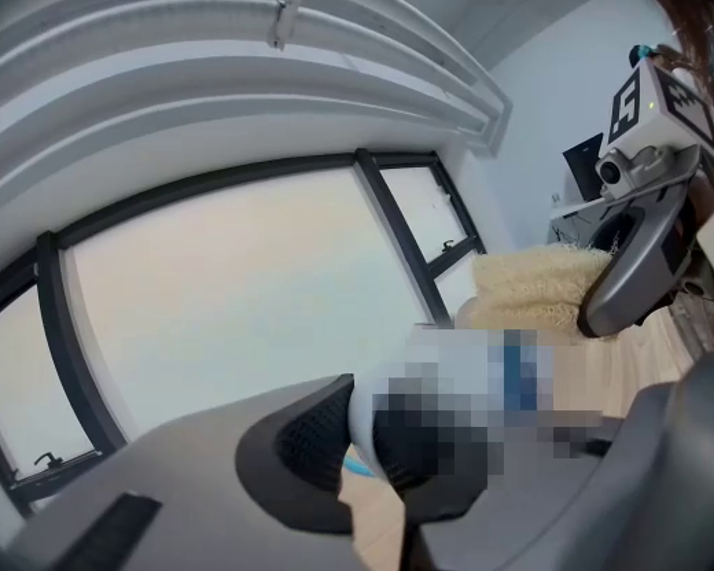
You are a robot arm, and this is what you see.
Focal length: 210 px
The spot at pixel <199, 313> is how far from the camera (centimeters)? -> About 69.4 cm
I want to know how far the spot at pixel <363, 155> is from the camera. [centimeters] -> About 116.9 cm
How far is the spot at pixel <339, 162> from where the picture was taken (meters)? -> About 1.124 m
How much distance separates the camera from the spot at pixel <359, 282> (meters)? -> About 1.070 m
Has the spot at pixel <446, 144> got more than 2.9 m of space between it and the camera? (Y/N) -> N
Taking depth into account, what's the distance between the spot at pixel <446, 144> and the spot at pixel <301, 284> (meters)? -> About 1.730 m
